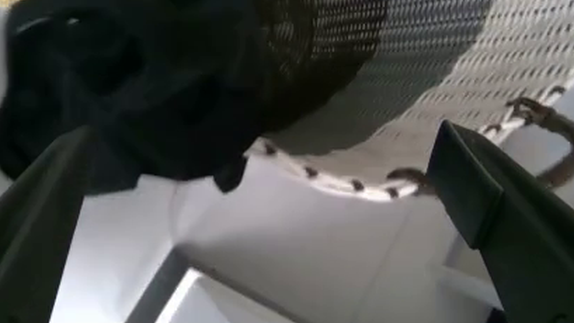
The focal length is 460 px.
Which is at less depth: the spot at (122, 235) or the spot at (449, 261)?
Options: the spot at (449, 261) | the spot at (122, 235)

the spot at (122, 235)

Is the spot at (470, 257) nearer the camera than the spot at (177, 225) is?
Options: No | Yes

No

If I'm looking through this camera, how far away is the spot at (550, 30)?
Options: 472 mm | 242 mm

472 mm

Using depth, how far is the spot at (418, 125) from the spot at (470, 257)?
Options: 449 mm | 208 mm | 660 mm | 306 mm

660 mm

